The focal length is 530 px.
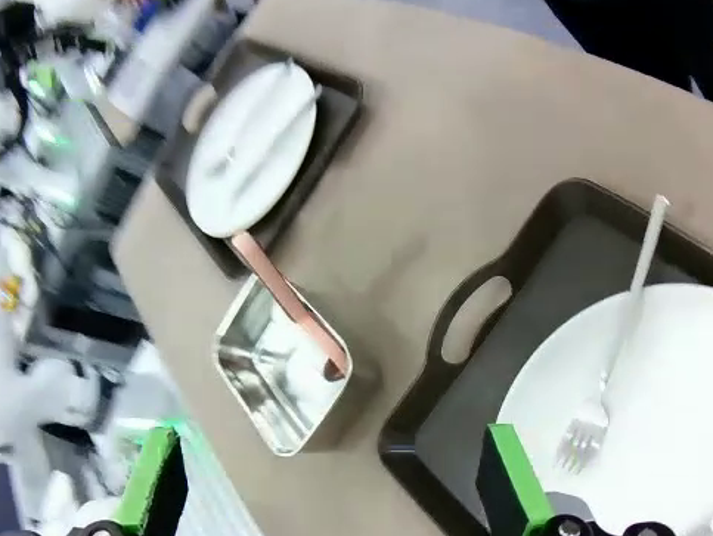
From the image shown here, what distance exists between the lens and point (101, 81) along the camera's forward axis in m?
1.899

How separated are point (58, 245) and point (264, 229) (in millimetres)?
1418

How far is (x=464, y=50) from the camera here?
54.6cm

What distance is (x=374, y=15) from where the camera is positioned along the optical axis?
66.5cm

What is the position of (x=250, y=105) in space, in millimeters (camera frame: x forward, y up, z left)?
(749, 238, 153)

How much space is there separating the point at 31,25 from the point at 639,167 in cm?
64.9

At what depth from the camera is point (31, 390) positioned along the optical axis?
74.2 centimetres

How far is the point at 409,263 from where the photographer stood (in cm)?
50.9

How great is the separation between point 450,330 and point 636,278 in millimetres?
169

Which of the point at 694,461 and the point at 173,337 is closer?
the point at 694,461

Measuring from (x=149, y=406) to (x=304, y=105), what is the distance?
60.9cm

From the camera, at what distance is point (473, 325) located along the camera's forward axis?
1.465 ft

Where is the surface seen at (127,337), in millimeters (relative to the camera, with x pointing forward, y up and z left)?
(2631, -355, 1202)

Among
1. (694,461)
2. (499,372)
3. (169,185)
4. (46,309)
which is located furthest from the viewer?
(46,309)

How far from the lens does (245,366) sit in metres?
0.585

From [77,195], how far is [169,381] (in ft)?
3.641

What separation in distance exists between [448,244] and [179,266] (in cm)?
45.6

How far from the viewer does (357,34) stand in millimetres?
673

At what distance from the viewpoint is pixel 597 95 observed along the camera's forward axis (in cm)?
43.2

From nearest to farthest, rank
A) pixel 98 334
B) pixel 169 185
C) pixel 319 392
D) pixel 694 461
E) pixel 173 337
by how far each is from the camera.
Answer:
pixel 694 461, pixel 319 392, pixel 173 337, pixel 169 185, pixel 98 334

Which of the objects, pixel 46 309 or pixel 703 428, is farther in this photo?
pixel 46 309

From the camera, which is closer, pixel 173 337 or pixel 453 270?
pixel 453 270

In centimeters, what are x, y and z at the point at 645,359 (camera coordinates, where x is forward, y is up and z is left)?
(34.3, -6.3, -20.8)
